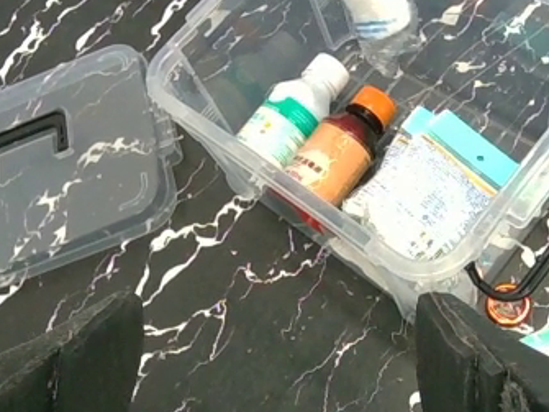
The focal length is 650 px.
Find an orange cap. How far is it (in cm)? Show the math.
Pixel: (371, 97)
Edge pixels: (359, 91), (394, 116)
Apparent size = √((394 − 359)² + (116 − 91)²) = 43 px
Real size ≈ 2.8 cm
Distance = focal length × real size ÷ apparent size = 650 × 2.8 ÷ 43 = 42.3 cm
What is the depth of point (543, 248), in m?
0.39
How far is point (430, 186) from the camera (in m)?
0.38
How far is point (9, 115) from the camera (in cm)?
52.6
